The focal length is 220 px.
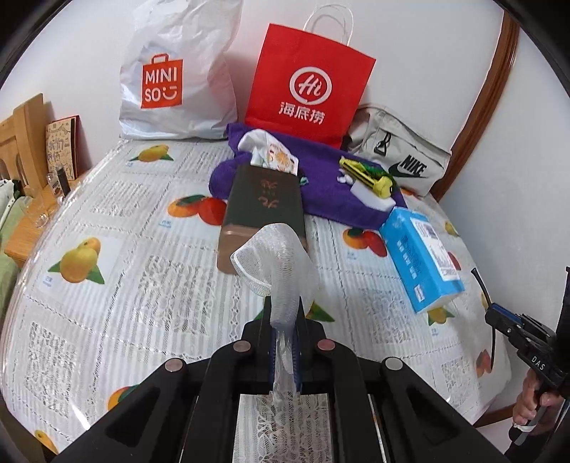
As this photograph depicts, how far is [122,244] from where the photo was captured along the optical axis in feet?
0.658

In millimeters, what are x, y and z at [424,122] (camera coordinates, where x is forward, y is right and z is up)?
(509, 460, 402)

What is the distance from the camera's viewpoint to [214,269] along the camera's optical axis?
22.1 centimetres

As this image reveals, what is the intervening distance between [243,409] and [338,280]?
180 mm

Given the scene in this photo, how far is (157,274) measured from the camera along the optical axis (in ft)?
0.641

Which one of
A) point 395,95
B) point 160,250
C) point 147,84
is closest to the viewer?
point 160,250

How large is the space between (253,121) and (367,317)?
42.8 centimetres

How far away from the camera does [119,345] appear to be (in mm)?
139

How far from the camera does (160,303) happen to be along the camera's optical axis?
177 millimetres

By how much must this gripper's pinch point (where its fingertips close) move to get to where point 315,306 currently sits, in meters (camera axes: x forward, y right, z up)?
(0.095, 0.037, -0.029)

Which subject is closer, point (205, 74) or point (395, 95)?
point (205, 74)

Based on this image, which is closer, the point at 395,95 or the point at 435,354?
the point at 435,354

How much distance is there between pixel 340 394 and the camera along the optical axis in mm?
50

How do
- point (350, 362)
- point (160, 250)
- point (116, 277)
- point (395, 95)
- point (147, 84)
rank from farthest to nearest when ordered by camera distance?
1. point (395, 95)
2. point (147, 84)
3. point (160, 250)
4. point (116, 277)
5. point (350, 362)

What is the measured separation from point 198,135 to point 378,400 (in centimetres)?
45.0

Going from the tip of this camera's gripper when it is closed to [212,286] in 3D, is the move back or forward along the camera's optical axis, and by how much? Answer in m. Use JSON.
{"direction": "forward", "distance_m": 0.077}

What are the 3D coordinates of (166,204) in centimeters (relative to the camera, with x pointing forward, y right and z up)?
(25.7, -15.2, 5.7)

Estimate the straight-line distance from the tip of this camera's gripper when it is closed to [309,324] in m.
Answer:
0.043

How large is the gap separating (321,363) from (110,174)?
38.6 cm

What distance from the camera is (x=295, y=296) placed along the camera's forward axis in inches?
4.65

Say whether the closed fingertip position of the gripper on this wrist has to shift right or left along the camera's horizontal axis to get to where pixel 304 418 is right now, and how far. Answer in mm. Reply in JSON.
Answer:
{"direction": "right", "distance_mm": 20}

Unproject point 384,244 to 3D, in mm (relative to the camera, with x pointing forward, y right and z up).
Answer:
(331, 168, 4)

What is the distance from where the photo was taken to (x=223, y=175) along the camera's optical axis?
268 mm

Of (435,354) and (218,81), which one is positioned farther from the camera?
(218,81)

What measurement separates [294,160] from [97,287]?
33.9cm

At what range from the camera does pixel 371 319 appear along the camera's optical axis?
0.763 feet

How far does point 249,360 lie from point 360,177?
1.212ft
